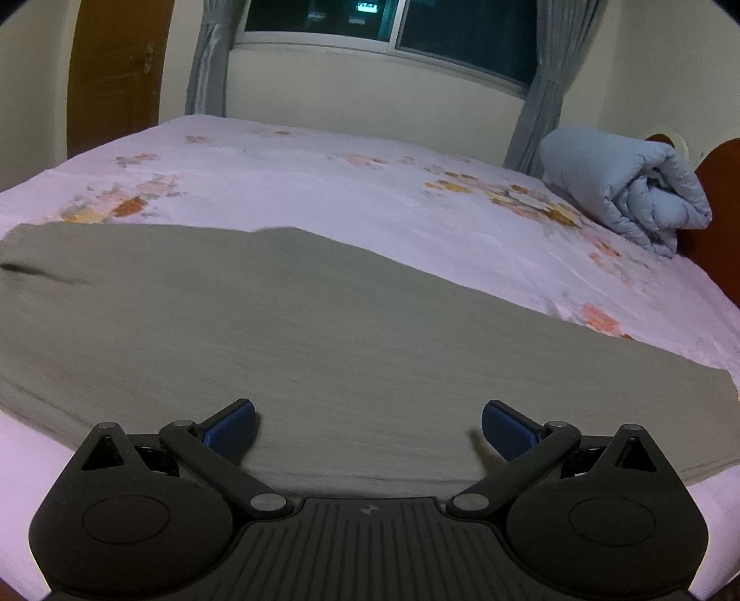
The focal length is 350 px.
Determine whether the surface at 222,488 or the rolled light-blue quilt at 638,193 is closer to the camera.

The surface at 222,488 is closer.

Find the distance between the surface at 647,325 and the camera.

Roughly 35.8 cm from the viewpoint.

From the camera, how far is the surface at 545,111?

Roughly 139.1 cm.

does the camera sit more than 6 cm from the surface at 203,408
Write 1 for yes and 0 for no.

1

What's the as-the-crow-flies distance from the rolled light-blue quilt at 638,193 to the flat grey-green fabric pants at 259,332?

About 105.4 cm.

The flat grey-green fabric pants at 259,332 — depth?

It's about 21.2 cm away.

